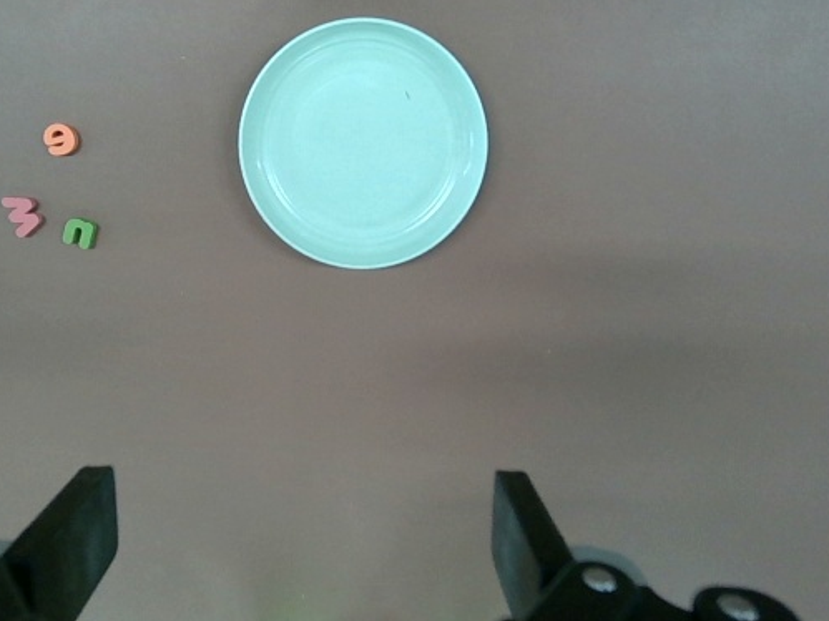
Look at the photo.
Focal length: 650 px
the mint-green plate at pixel (361, 132) depth along approach from the fingertips	383 millimeters
planar end effector move to the mint-green plate at pixel (361, 132)	21 millimeters to the right, 115 millimeters up
